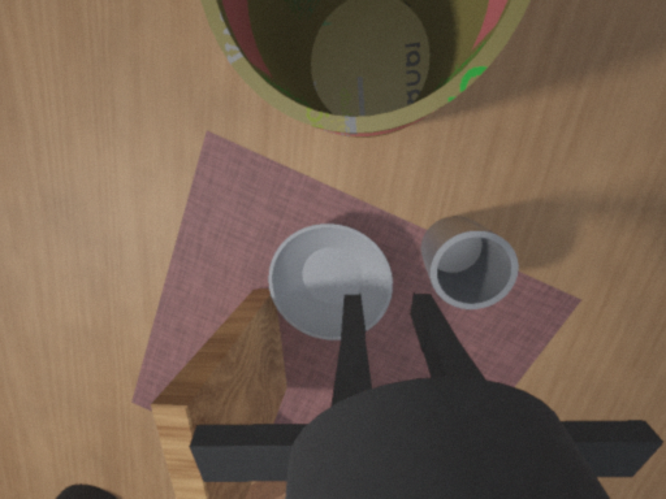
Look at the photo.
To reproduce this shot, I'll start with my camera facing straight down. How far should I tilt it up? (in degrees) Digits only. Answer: 18
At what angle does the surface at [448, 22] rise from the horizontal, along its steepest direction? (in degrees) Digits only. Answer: 86
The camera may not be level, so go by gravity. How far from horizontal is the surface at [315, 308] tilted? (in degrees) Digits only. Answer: 38
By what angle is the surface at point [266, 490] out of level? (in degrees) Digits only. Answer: 90
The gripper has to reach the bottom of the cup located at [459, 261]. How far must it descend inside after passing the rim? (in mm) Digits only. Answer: 48
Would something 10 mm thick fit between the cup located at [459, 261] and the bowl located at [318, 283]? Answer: Yep
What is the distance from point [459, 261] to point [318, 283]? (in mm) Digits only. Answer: 102
